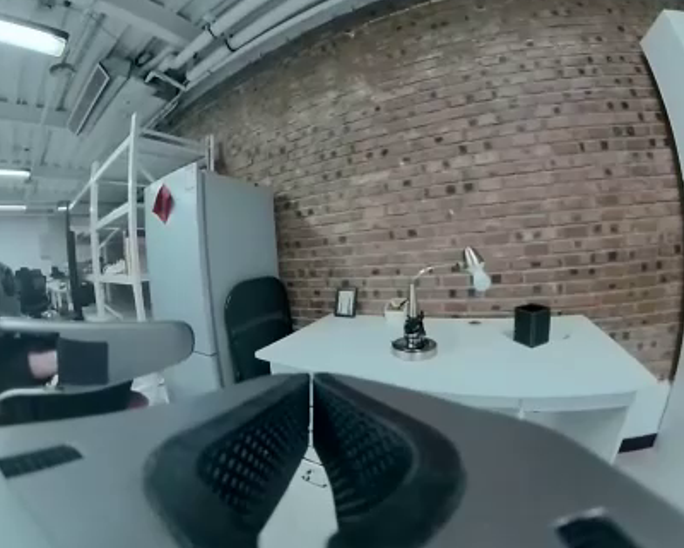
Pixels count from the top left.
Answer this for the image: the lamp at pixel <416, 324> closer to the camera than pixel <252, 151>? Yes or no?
yes

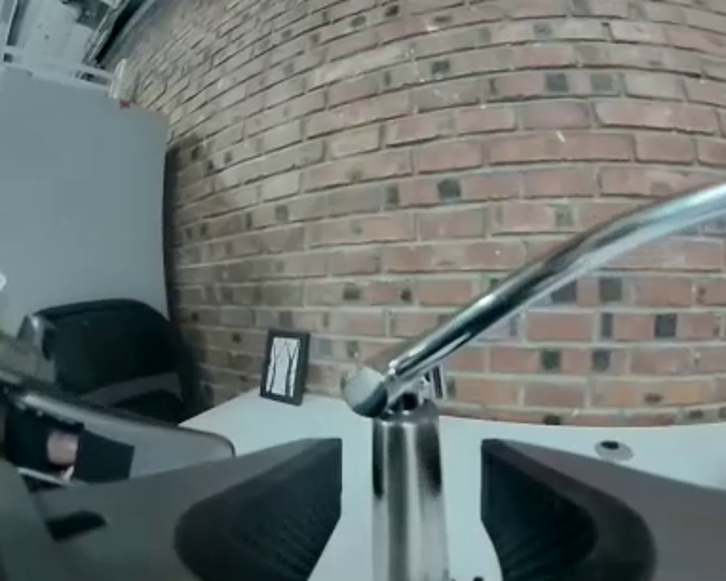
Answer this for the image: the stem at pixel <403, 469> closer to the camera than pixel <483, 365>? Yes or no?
yes

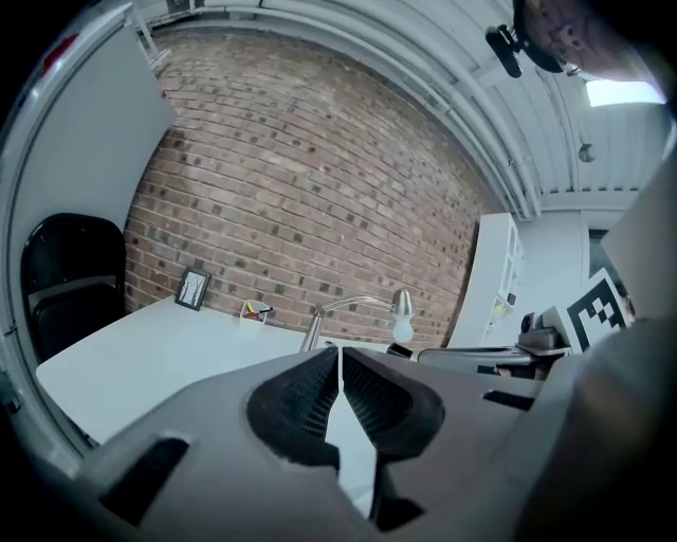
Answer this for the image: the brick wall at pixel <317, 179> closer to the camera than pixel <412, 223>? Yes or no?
yes

